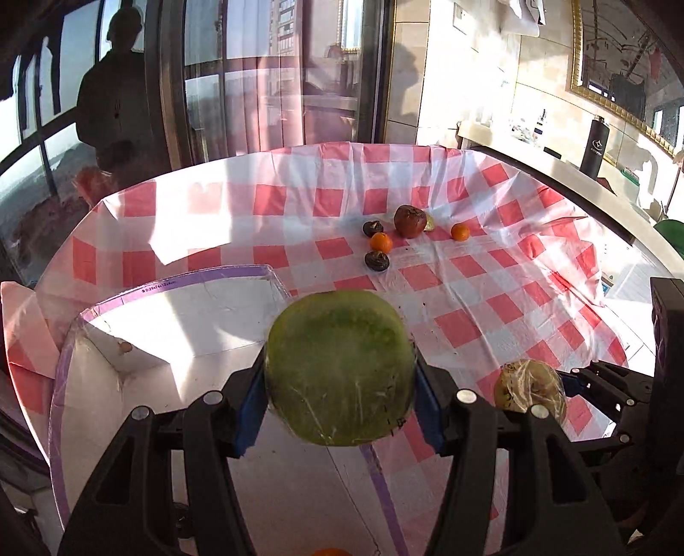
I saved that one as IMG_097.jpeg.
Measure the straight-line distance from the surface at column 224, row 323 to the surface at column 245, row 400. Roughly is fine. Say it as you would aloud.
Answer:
Nine inches
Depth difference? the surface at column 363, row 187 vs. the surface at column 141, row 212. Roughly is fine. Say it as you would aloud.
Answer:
Seven inches
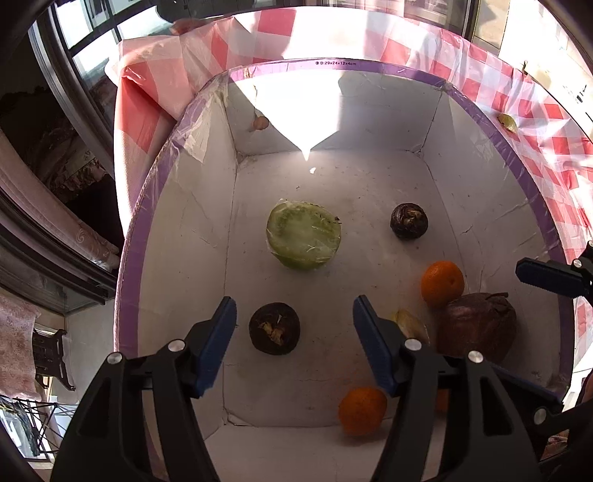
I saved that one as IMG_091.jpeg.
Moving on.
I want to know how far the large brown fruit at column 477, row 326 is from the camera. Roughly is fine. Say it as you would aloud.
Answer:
Four inches
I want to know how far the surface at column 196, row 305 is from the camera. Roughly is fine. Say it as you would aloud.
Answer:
Six inches
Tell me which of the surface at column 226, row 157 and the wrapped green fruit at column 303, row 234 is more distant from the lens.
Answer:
The surface at column 226, row 157
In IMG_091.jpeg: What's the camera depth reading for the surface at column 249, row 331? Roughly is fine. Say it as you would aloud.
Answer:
Seven inches
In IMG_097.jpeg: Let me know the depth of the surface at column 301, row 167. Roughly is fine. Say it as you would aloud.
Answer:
Sixteen inches
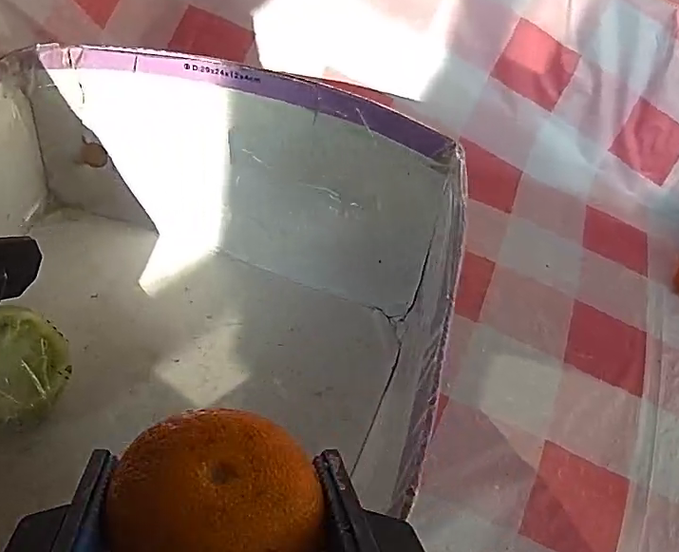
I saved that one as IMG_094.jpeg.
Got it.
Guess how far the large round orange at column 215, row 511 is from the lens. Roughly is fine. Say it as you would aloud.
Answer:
Three inches
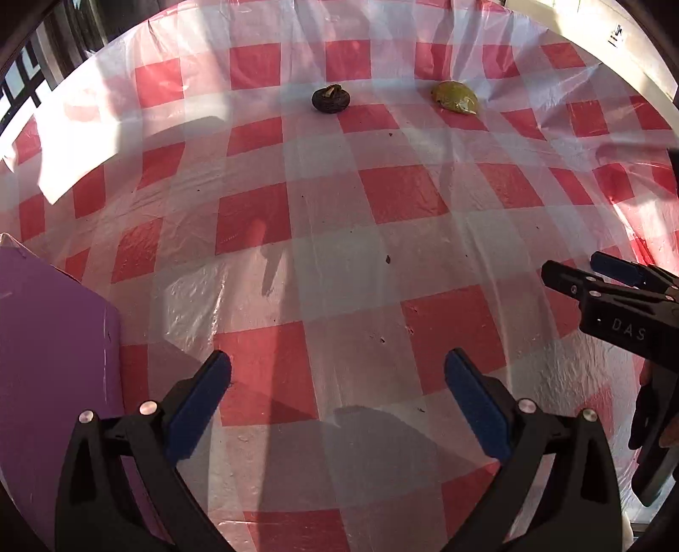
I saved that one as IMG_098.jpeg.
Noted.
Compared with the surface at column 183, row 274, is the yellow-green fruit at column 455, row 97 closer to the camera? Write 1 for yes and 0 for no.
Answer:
0
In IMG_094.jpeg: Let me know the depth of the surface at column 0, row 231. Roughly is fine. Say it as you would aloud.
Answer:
Twelve inches
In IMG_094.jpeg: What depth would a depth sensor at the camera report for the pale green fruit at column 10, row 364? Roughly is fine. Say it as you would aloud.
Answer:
Nine inches
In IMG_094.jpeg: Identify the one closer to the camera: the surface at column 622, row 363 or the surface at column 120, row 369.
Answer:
The surface at column 120, row 369
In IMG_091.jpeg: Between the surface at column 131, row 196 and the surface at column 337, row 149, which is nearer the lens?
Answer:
The surface at column 131, row 196
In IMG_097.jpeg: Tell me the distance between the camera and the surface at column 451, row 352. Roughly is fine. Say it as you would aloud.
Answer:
Thirteen inches
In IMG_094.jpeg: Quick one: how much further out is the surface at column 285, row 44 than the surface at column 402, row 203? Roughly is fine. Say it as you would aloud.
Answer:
Six inches
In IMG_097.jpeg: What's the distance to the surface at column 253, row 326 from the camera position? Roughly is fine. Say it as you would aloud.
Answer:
Twelve inches
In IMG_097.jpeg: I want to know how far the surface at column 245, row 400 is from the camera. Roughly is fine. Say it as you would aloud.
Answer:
Three inches
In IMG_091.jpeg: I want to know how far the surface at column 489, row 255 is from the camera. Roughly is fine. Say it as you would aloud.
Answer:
Six inches
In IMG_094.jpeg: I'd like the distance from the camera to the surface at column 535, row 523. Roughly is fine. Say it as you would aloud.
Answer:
Ten inches
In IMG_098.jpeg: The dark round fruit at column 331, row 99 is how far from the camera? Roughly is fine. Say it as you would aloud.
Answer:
Nine inches
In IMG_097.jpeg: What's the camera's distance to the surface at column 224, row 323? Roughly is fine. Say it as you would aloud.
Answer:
Eleven inches
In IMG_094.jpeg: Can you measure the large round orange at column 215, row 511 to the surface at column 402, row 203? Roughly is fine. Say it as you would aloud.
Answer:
Eight inches
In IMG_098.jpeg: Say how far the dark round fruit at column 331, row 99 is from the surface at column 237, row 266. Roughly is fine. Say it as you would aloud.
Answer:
Seven inches
